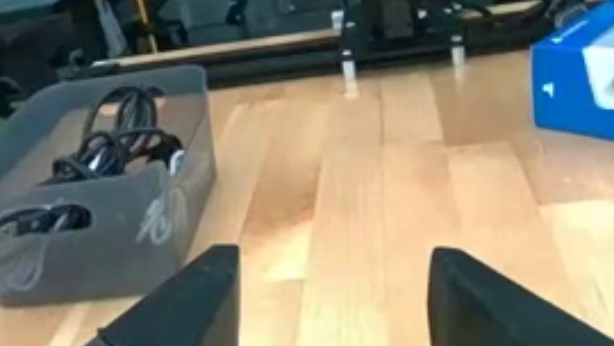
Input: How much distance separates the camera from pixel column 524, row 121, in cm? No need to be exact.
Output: about 58 cm
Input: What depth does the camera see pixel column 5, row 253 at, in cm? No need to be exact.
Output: about 42 cm
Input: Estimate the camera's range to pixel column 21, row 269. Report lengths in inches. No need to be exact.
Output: about 17 in
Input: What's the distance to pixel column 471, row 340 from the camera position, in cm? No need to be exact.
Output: about 9 cm
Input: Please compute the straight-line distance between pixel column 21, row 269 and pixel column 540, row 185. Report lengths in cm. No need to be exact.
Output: about 33 cm
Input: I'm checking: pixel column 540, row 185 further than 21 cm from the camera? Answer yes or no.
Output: yes
